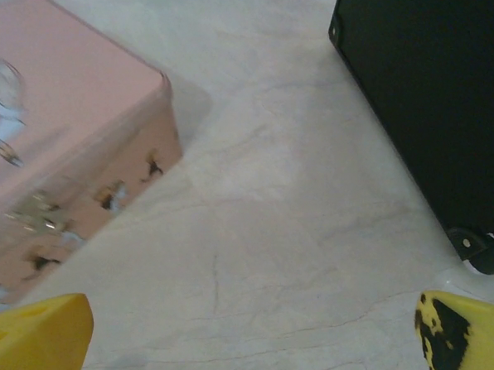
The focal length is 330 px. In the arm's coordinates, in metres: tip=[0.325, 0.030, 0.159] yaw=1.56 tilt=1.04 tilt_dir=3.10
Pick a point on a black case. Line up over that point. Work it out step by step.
Black case: at (433, 95)
Going straight down, the gripper lands at: (240, 360)
Gap right in the picture: about 0.141 m
Gap up in the picture: about 0.169 m
Picture right, in the arm's axes = (cos(yaw), sin(yaw)) = (cos(1.56), sin(1.56)) = (0.011, 1.000)
Picture up, in the arm's axes = (-sin(yaw), cos(yaw)) = (-1.000, 0.011)
Move = gap right * picture right + gap up * picture up = 0.141 * (0.011, 1.000) + 0.169 * (-1.000, 0.011) = (-0.167, 0.143) m
Target = tip + move = (0.325, 0.030) + (-0.167, 0.143) = (0.158, 0.173) m
Length of the move = sqrt((-0.167)^2 + 0.143^2) = 0.220 m
Lined up before the move (within 0.02 m)? 0.220 >= 0.02, so no
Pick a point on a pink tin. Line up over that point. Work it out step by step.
Pink tin: at (61, 111)
Going straight down, the gripper lands at: (240, 360)
Gap right in the picture: about -0.118 m
Gap up in the picture: about 0.134 m
Picture right, in the arm's axes = (cos(yaw), sin(yaw)) = (cos(1.56), sin(1.56)) = (0.011, 1.000)
Picture up, in the arm's axes = (-sin(yaw), cos(yaw)) = (-1.000, 0.011)
Move = gap right * picture right + gap up * picture up = -0.118 * (0.011, 1.000) + 0.134 * (-1.000, 0.011) = (-0.135, -0.117) m
Target = tip + move = (0.325, 0.030) + (-0.135, -0.117) = (0.190, -0.087) m
Length of the move = sqrt((-0.135)^2 + (-0.117)^2) = 0.179 m
Lined up before the move (within 0.02 m)? 0.179 >= 0.02, so no
